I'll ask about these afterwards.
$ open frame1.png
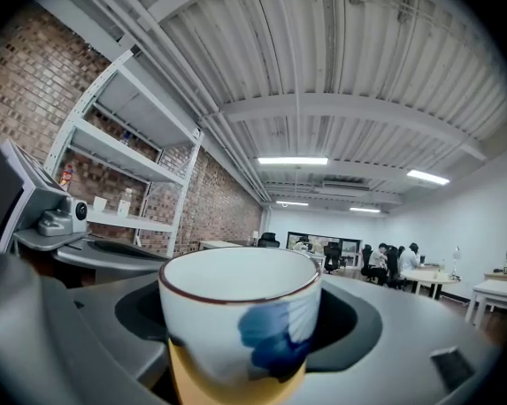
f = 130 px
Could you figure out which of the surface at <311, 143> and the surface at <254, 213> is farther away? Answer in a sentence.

Of the surface at <311, 143> and the surface at <254, 213>, the one farther from the camera is the surface at <254, 213>.

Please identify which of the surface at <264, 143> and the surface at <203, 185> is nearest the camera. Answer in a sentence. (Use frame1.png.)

Looking at the surface at <264, 143> and the surface at <203, 185>, the camera sits closer to the surface at <203, 185>.

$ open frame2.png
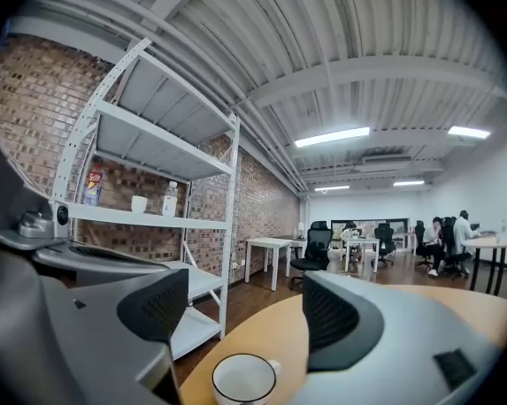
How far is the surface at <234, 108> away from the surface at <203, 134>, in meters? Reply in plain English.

Straight-line distance, the surface at <234, 108> to the surface at <203, 134>: 0.74 m.

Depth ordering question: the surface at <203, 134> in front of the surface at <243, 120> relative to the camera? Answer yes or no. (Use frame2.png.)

yes

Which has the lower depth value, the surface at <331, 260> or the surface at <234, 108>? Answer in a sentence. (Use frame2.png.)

Between the surface at <234, 108> and the surface at <331, 260>, the nearer to the camera turns out to be the surface at <234, 108>.

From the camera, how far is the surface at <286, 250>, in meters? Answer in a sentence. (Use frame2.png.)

The surface at <286, 250> appears at a camera distance of 3.57 m.

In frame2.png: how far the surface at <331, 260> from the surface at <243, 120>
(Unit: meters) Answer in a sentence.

distance from the surface at <331, 260> to the surface at <243, 120> is roughly 3.81 m

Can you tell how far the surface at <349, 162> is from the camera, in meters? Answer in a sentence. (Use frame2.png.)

The estimated depth of the surface at <349, 162> from the camera is 3.10 m.

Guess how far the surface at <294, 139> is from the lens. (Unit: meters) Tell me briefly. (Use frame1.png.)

The depth of the surface at <294, 139> is 2.26 m.

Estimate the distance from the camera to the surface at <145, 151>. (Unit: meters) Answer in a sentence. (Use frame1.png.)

The surface at <145, 151> appears at a camera distance of 1.11 m.

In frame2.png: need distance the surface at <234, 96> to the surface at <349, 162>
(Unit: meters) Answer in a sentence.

Between the surface at <234, 96> and the surface at <349, 162>, the distance is 3.26 m.

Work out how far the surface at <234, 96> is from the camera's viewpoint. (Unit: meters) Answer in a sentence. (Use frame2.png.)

The surface at <234, 96> has a depth from the camera of 1.49 m.

